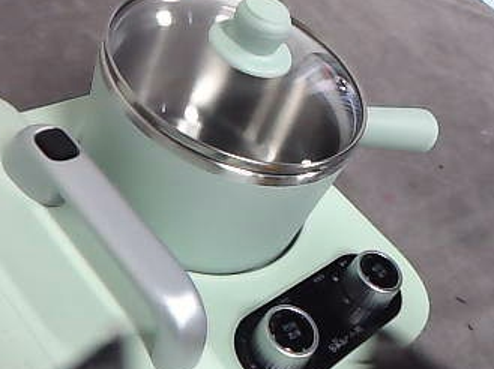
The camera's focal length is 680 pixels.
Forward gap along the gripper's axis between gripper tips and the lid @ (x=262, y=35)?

The lid @ (x=262, y=35): 10.3 inches.

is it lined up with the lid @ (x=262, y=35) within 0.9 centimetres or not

No

